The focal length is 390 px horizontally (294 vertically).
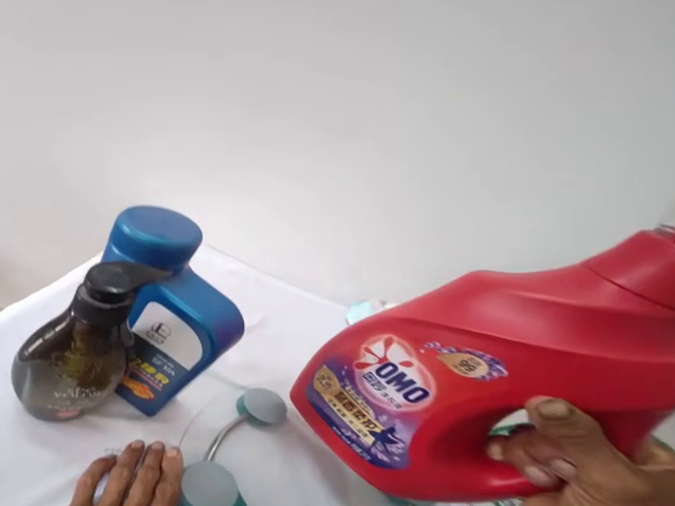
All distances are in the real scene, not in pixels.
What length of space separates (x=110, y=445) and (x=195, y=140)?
65.6 centimetres

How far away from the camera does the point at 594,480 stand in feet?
0.807

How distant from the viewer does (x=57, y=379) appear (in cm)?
19.1

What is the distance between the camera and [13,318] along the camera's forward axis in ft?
1.004

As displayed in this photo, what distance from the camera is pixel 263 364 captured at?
0.460 meters

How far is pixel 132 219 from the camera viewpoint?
0.226 meters

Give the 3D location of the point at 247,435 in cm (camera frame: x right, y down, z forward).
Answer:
(-7.4, 23.3, 35.2)

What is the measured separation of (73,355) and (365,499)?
34.3 centimetres

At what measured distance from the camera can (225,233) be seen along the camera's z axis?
2.249 ft

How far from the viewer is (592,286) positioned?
27.2 centimetres

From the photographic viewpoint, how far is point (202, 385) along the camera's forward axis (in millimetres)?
371

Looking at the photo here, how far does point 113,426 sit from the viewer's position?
0.903 feet

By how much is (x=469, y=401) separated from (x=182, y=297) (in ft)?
0.643

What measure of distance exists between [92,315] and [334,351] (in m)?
0.209

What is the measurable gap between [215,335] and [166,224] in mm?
102

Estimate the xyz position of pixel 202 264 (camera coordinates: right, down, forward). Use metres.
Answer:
(-0.195, 0.015, 0.592)

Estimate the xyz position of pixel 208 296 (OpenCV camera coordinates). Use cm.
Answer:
(-8.4, 3.7, 26.5)

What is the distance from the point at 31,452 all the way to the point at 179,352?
0.170 meters
